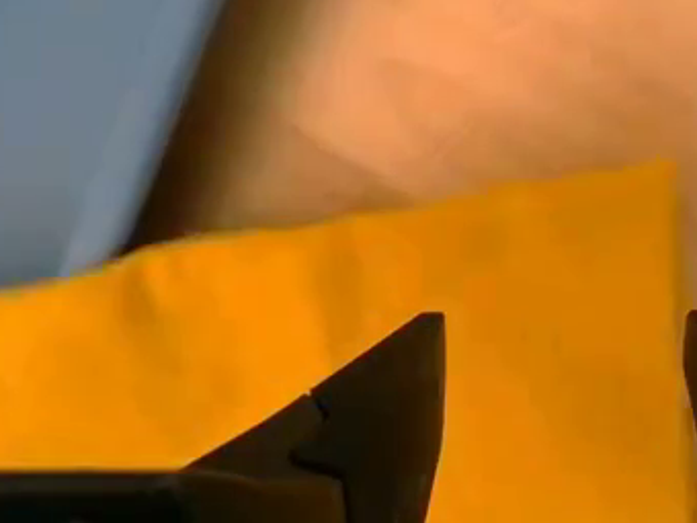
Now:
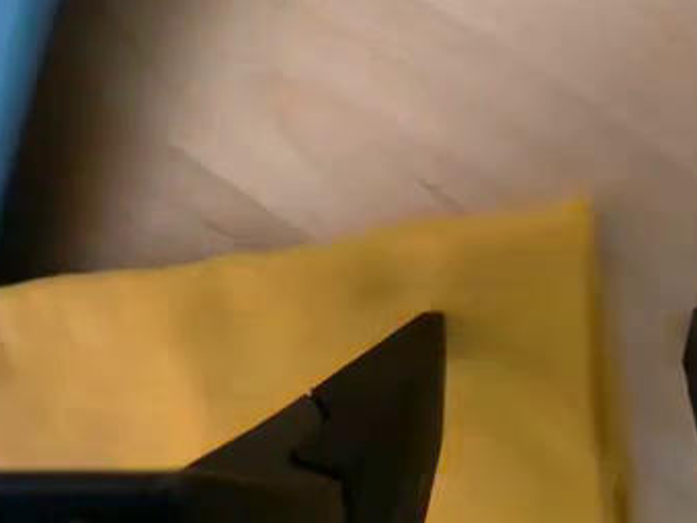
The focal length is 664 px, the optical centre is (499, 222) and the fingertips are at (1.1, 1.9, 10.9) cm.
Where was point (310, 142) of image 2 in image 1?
[415, 117]
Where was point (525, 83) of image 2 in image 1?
[605, 63]
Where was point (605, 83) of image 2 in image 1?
[670, 62]
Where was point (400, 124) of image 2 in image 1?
[497, 99]
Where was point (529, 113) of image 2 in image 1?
[608, 89]
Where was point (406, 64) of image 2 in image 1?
[502, 49]
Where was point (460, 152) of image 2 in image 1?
[550, 123]
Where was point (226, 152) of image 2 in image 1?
[340, 128]
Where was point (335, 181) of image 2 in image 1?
[438, 150]
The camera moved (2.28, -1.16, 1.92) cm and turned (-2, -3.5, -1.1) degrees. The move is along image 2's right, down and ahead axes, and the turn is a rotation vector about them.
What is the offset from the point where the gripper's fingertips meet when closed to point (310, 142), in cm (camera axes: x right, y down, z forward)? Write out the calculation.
In image 1: (415, 117)
Lens distortion: small
Without the rotation = (415, 117) rotated by (2, 3.5, 1.1) degrees = (458, 93)
Parallax in x = 458 - 310 = 148 px
Pixels from centre = 458 - 499 = -41 px
Depth = (focal length * move right - pixels from centre * move ahead) / parallax = (664 * 2.28 - (-41) * 1.92) / 148 = (1513.92 - (-78.72)) / 148 = 1592.64 / 148 = 10.8 cm
Right of the camera = (x - centre x) * depth / focal length = (310 - 499) * 10.8 / 664 = -3.1 cm
Down from the camera = (y - centre y) * depth / focal length = (142 - 222) * 10.8 / 664 = -1.3 cm
Offset = (right, down, depth) - fingertips = (-3.1, -1.3, 10.8) - (1.1, 1.9, 10.9) = (-4.2, -3.2, -0.1) cm
Would closing now pinch that exact spot? no
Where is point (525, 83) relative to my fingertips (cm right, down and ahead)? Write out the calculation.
In image 1: (605, 63)
Lens distortion: small
Without the rotation = (605, 63) rotated by (2, 3.5, 1.1) degrees = (652, 39)
Parallax in x = 652 - 525 = 127 px
Pixels from centre = 652 - 499 = 153 px
Depth = (focal length * move right - pixels from centre * move ahead) / parallax = (664 * 2.28 - 153 * 1.92) / 127 = (1513.92 - 293.76) / 127 = 1220.16 / 127 = 9.6 cm
Right of the camera = (x - centre x) * depth / focal length = (525 - 499) * 9.6 / 664 = 0.4 cm
Down from the camera = (y - centre y) * depth / focal length = (83 - 222) * 9.6 / 664 = -2.0 cm
Offset = (right, down, depth) - fingertips = (0.4, -2.0, 9.6) - (1.1, 1.9, 10.9) = (-0.7, -3.9, -1.3) cm
Would closing now pinch that exact spot? no
